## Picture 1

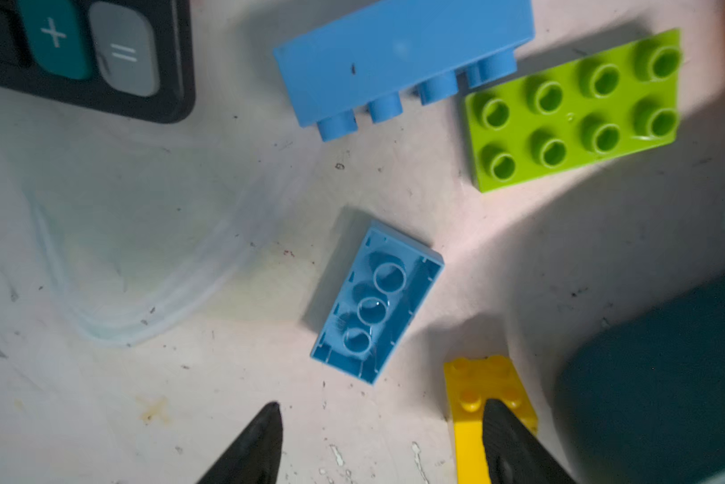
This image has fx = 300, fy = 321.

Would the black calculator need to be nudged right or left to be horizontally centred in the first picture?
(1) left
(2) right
(2) right

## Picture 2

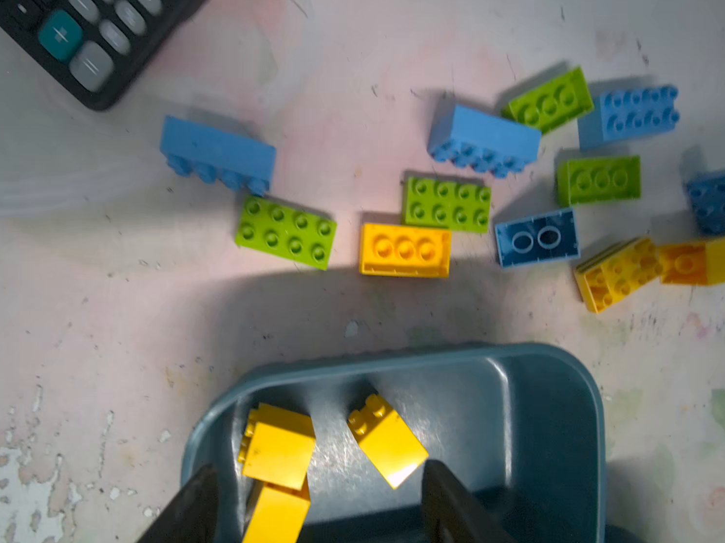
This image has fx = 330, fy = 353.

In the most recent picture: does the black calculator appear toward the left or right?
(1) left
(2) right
(1) left

